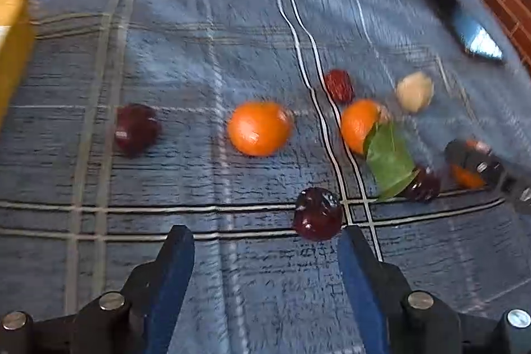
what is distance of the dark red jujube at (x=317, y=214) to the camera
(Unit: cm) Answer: 17.5 cm.
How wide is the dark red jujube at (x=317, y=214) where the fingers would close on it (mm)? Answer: 27 mm.
